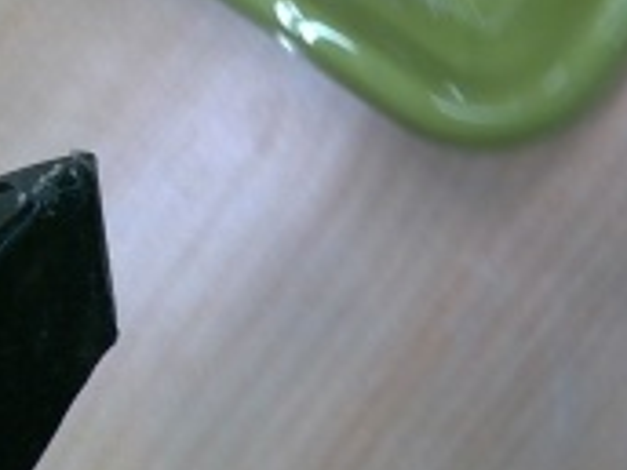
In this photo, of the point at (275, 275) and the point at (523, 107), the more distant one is the point at (275, 275).
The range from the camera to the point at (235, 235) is 6.6 inches.
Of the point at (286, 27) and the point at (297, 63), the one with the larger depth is the point at (297, 63).
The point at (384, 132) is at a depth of 6.1 inches.
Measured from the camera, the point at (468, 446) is 6.5 inches away.
